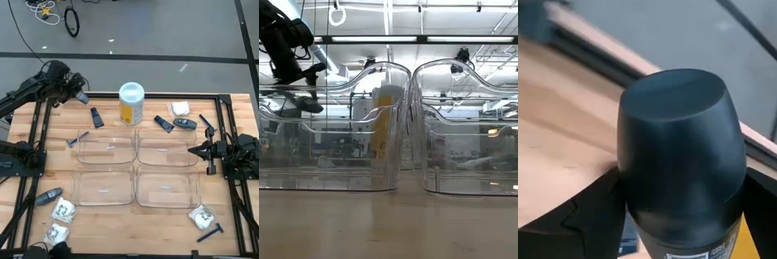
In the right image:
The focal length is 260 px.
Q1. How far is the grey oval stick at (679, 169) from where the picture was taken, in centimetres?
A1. Around 7.6 cm.

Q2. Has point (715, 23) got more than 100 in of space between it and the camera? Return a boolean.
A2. False

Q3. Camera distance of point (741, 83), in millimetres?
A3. 1584 mm, roughly.

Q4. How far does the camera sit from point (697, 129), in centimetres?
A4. Close to 7.2 cm.

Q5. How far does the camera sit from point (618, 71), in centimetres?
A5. Around 25.4 cm.

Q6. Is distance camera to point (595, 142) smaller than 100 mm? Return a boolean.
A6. False

